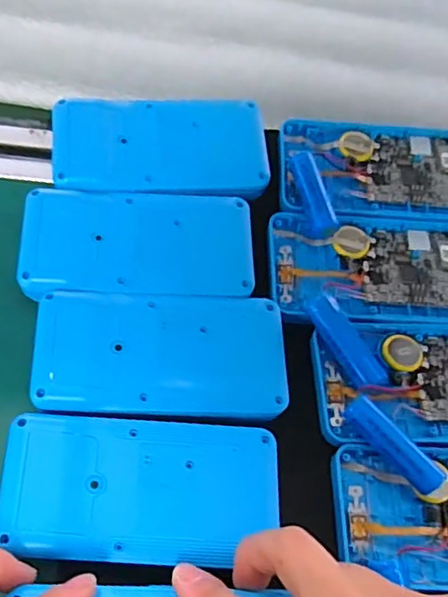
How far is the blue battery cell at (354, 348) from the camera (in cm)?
28.1
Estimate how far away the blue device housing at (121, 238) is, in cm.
29.7
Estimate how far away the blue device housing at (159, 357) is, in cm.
27.3
